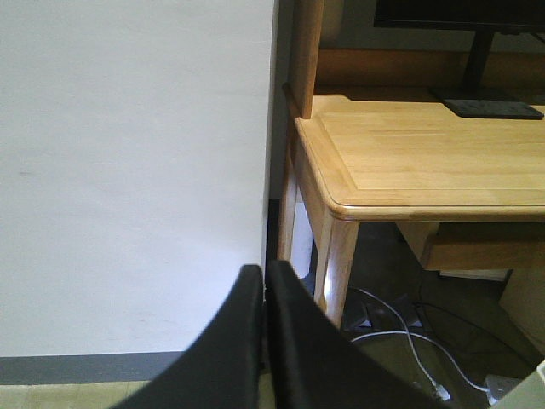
Q1. Which would the camera see as farther away: point x=336, y=394 or point x=181, y=71?
A1. Point x=181, y=71.

Q2. Which would the camera see as farther away: point x=422, y=387 or point x=449, y=207?
A2. Point x=422, y=387.

Q3. Which would the camera see as farther away: point x=422, y=21 or point x=325, y=246?
A3. Point x=422, y=21.

Q4. Point x=507, y=381 is how far from the camera? Roughly is fine.
A4. 117 cm.

Q5. Judging from the image, how far is point x=336, y=394 from point x=325, y=246? Roughly is fine.
A5. 55 cm.

